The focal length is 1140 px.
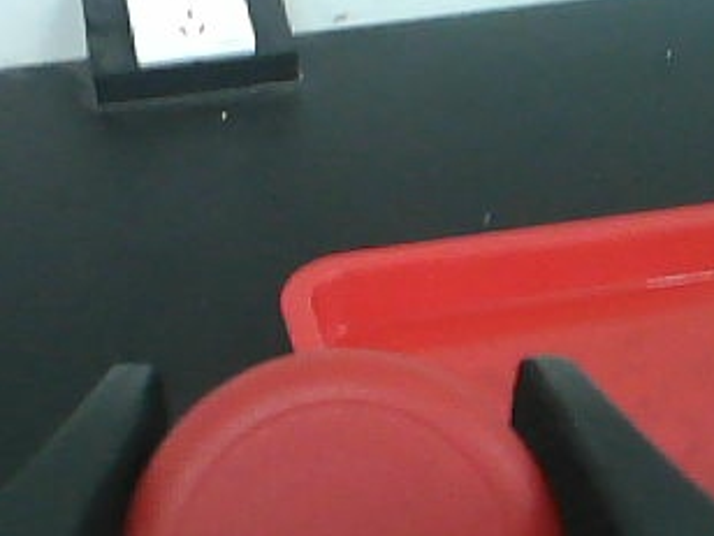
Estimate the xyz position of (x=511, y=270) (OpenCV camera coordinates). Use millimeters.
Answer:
(80, 1, 597)

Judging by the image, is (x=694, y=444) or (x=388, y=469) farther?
(x=694, y=444)

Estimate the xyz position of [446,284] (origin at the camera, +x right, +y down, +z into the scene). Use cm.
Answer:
(4.6, 0.8, 59.2)

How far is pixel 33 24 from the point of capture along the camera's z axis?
85.7 cm

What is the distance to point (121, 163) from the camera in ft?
2.44

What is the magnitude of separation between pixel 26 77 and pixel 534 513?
807 mm

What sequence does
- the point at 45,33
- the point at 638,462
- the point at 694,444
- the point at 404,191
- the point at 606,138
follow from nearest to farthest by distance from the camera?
1. the point at 638,462
2. the point at 694,444
3. the point at 404,191
4. the point at 606,138
5. the point at 45,33

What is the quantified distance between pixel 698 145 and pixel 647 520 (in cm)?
70.2

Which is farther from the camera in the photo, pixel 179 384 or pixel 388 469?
pixel 179 384

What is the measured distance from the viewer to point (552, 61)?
864 mm

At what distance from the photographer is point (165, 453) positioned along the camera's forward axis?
0.11m

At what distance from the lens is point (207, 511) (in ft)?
0.33

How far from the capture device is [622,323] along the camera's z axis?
0.59 m

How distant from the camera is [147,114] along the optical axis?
0.80 meters

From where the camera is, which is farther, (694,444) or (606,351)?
(606,351)

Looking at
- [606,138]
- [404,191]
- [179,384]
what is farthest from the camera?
[606,138]

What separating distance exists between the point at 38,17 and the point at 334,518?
82.1 cm

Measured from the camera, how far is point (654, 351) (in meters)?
0.57

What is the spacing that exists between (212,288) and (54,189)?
0.514 feet

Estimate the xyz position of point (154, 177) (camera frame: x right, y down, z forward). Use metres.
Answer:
(-0.129, -0.057, 0.725)

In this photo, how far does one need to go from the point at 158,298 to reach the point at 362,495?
20.82 inches

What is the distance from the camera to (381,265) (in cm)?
58.2

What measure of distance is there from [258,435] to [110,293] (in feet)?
1.75
